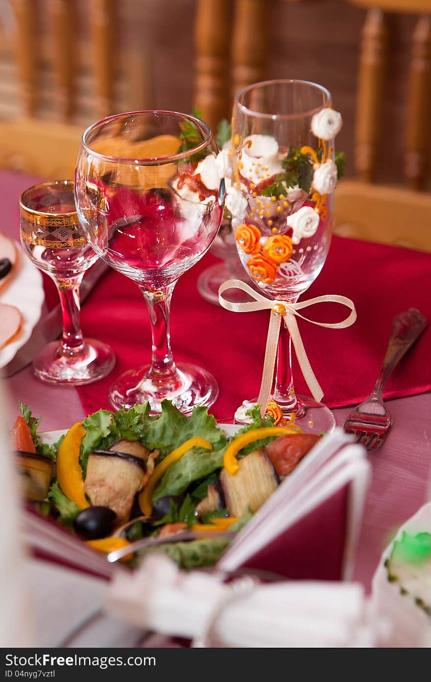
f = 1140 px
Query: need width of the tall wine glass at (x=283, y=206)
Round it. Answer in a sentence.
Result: I'd say 0.06 m.
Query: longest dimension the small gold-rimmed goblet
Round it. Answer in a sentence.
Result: It measures roughly 0.14 m.
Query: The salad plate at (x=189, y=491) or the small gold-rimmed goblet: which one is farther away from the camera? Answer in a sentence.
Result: The small gold-rimmed goblet is deeper.
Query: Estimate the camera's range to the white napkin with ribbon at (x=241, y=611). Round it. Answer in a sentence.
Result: It's roughly 0.49 m from the lens.
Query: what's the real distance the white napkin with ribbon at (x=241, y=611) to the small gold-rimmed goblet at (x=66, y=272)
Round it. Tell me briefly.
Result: roughly 0.35 m
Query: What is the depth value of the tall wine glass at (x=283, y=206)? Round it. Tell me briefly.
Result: Depth: 0.69 m.
